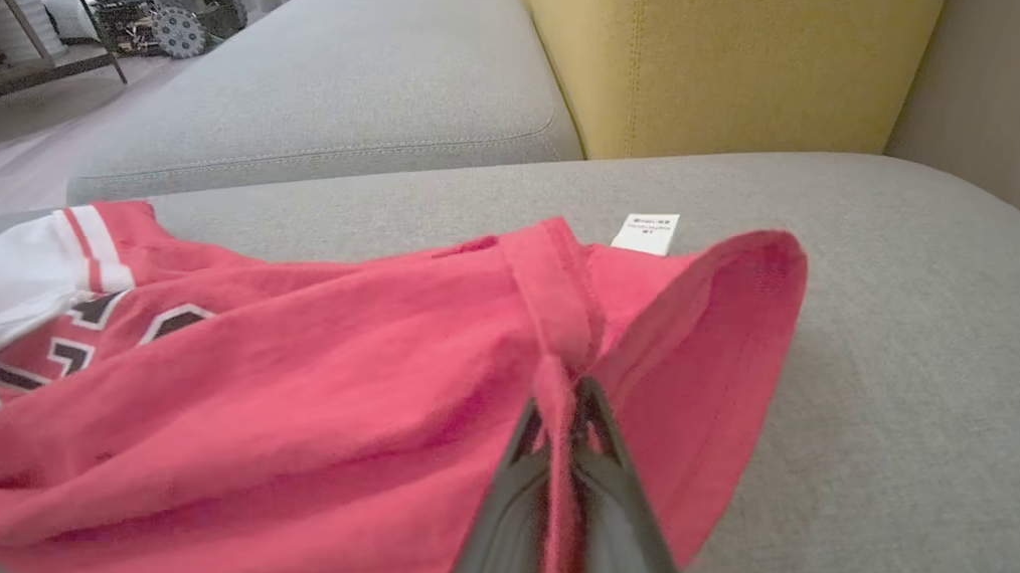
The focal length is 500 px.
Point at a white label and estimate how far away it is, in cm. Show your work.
Position in the image: (643, 236)
Opposite edges: (623, 226), (672, 235)
Size in the image = sqrt((672 - 623)^2 + (235 - 226)^2) = 50 px
Physical size ≈ 2.8 cm
Depth = focal length * physical size / size in the image = 500 * 2.8 / 50 = 28.0 cm
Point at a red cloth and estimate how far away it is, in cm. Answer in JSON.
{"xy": [226, 486], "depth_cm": 13.1}
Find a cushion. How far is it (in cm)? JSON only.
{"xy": [387, 75], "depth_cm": 56.9}
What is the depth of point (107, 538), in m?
0.14
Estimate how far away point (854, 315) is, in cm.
22.5
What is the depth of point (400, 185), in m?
0.34
